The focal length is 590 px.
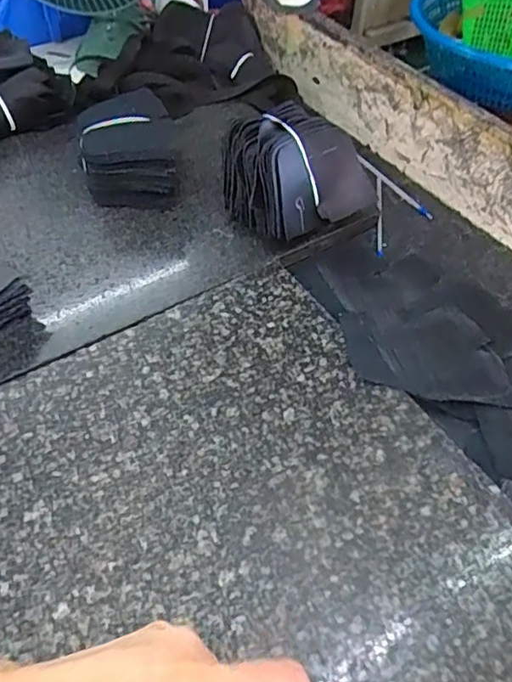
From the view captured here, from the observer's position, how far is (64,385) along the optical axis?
0.41m

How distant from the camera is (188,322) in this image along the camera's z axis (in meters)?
0.45

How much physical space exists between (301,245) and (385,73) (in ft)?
0.72

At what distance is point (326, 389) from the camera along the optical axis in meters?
0.42

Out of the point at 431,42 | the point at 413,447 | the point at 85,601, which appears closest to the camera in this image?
the point at 85,601

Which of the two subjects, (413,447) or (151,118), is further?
(151,118)

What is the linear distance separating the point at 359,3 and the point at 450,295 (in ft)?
7.54

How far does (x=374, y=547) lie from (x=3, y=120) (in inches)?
21.06

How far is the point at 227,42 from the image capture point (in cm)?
71.6

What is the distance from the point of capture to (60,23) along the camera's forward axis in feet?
2.45

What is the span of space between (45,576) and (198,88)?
0.55 m

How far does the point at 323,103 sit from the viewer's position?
68.3 centimetres

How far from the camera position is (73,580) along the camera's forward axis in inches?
13.12

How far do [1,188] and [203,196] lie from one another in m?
0.20

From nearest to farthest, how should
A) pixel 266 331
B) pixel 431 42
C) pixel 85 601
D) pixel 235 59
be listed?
pixel 85 601
pixel 266 331
pixel 235 59
pixel 431 42

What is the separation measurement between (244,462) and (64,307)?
0.628ft

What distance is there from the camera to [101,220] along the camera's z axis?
52.8 centimetres

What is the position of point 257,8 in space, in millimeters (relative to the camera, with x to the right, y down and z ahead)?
(2, -419, 715)

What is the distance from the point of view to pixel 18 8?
2.363 feet

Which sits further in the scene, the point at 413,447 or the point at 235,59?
the point at 235,59

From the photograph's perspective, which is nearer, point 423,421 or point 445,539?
point 445,539

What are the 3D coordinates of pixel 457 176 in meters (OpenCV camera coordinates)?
(0.194, -0.160, 0.567)

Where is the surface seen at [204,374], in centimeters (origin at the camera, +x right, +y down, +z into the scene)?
(-3.7, 2.4, 42.4)
